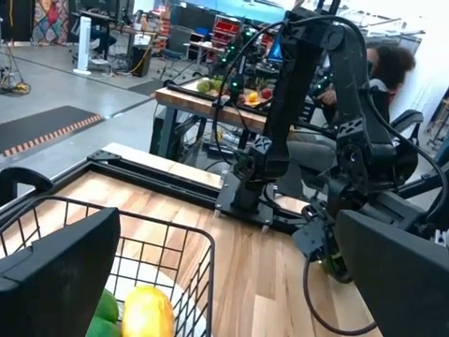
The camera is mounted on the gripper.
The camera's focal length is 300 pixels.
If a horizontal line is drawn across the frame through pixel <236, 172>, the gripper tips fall below it.
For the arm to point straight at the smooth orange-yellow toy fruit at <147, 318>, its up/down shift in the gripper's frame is 20.0cm down.
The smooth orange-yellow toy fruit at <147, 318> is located 26.0cm from the end effector's fingertips.
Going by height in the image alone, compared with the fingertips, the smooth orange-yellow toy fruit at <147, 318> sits lower.
